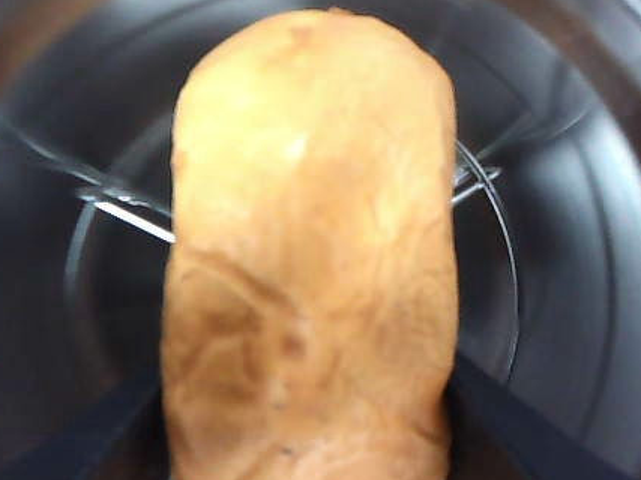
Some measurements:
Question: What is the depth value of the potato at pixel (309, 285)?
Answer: About 0.094 metres

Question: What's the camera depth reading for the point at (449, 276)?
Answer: About 0.106 metres

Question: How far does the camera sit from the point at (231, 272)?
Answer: About 0.096 metres

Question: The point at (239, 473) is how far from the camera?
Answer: About 0.095 metres

